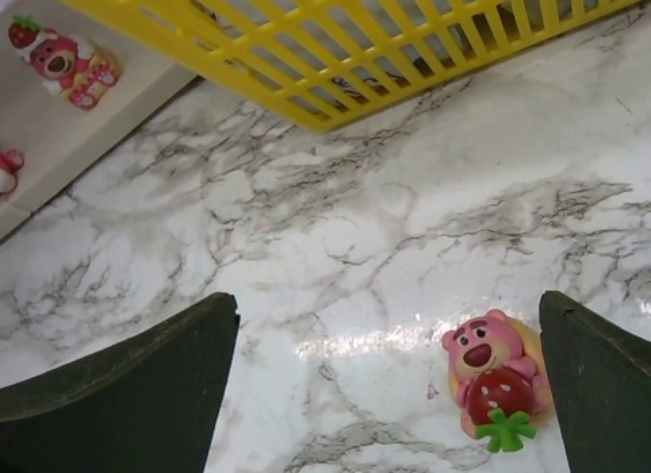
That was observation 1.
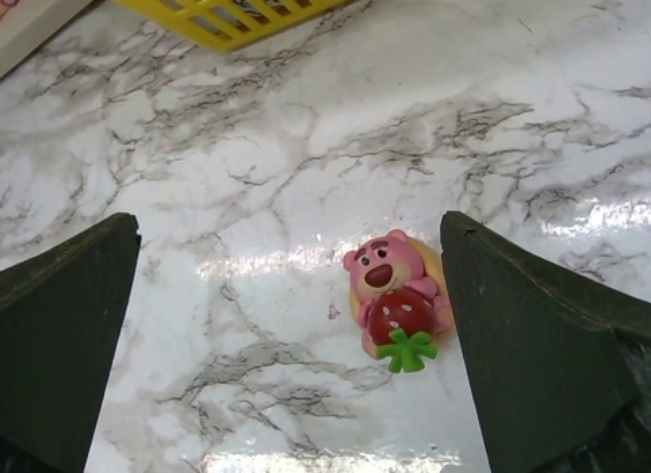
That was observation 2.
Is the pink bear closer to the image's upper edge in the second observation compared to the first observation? yes
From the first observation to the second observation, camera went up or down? down
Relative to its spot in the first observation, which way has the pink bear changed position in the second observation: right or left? left
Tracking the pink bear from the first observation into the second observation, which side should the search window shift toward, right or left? left
